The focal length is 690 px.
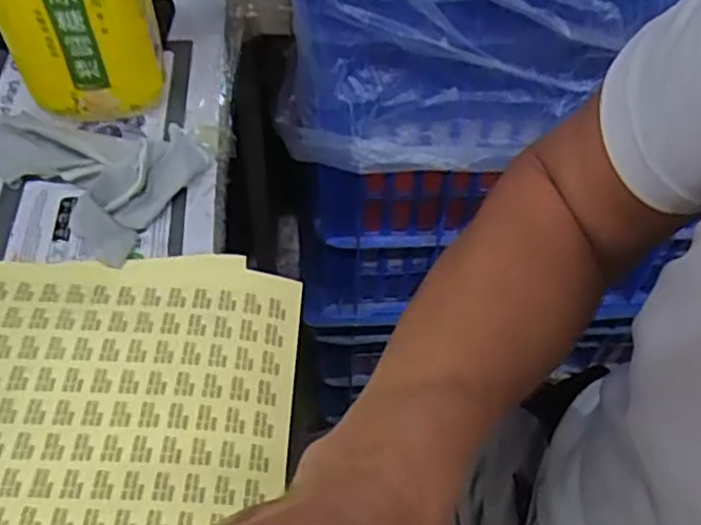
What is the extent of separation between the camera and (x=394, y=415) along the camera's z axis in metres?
0.260

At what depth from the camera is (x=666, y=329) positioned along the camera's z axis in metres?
0.268

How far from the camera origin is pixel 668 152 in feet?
0.923

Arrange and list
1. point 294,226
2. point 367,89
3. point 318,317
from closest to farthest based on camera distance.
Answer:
1. point 367,89
2. point 318,317
3. point 294,226

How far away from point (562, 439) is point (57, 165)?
0.382 metres

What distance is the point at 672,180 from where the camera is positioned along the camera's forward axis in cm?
28.9

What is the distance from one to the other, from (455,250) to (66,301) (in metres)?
0.238

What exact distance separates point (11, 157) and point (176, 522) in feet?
0.960

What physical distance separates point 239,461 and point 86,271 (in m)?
0.163

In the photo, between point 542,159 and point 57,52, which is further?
point 57,52

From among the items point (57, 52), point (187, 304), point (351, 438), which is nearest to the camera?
point (351, 438)

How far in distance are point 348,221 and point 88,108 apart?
0.278 meters

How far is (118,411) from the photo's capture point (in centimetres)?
37.9

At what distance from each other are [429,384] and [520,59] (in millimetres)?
353

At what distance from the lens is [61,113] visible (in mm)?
524

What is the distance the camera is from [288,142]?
0.648 metres

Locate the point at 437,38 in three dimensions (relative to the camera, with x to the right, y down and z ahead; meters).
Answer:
(0.065, -0.165, 0.522)

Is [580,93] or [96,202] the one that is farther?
[580,93]

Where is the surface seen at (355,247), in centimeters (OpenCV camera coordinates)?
(0.6, -1.5, 73.4)

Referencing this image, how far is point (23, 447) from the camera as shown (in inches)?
14.39

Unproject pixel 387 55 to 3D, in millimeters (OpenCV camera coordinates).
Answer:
(29, -157, 538)

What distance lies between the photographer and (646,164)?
0.293 metres

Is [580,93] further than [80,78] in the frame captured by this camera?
Yes
